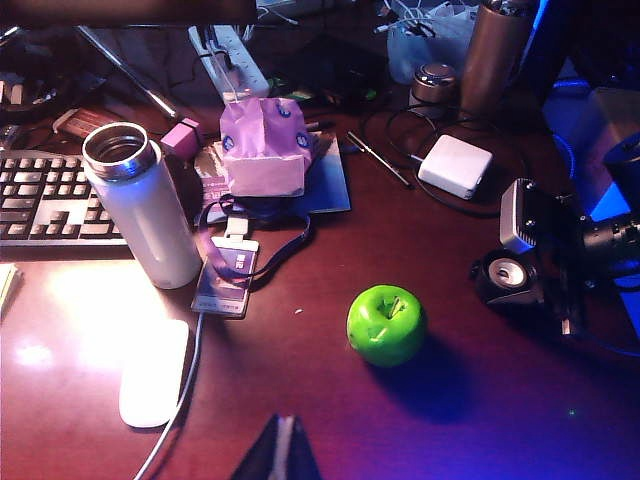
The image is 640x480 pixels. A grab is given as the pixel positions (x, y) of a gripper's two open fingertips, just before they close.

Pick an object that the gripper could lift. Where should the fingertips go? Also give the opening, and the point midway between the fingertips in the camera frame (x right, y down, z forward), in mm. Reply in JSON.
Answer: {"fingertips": [[344, 315], [429, 339]], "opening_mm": 90, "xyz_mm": [59, 89, 468]}

